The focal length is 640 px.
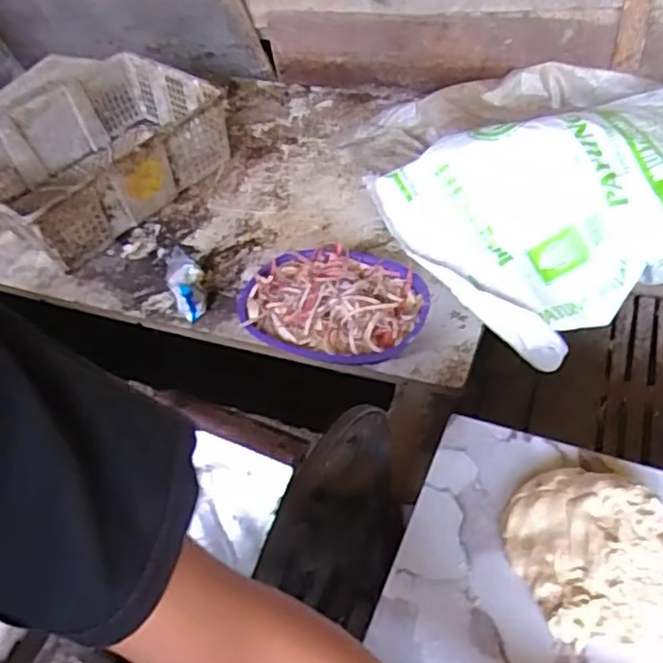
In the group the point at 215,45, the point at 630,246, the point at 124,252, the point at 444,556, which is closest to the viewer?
the point at 444,556

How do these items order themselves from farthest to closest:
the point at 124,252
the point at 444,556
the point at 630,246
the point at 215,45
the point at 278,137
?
the point at 215,45 > the point at 278,137 > the point at 124,252 > the point at 630,246 > the point at 444,556

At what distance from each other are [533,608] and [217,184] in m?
1.062

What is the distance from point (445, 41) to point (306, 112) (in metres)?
0.357

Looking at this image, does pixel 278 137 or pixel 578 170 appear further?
pixel 278 137

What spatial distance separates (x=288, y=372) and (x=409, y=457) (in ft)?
0.852

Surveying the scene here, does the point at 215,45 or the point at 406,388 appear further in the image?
the point at 215,45

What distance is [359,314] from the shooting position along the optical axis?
3.158 feet

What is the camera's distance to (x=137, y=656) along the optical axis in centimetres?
32.6

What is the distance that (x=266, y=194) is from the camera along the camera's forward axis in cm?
133.3

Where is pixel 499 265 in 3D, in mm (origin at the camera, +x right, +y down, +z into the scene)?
(270, -106, 1000)

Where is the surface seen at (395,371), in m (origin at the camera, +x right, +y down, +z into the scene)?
(0.102, 0.060, 1.003)

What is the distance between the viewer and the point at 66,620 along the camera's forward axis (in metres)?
0.294

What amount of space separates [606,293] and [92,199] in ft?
2.997

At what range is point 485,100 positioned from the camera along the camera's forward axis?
1380 mm

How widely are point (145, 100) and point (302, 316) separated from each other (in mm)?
769

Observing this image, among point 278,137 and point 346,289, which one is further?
point 278,137

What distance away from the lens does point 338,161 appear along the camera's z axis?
1350 millimetres

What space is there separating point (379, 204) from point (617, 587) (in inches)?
28.52

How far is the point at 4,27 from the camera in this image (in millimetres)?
1760

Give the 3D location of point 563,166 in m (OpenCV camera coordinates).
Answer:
(0.369, -0.262, 0.973)

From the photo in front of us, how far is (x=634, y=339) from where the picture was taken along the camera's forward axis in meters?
1.167

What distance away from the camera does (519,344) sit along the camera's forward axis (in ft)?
3.084
